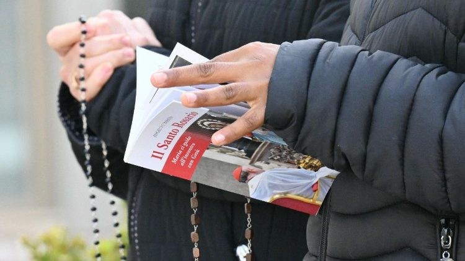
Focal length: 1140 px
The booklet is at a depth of 43 inches.
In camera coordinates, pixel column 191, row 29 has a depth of 51 inches.
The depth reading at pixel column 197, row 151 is 42 inches.
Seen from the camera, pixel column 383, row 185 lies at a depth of 38 inches.
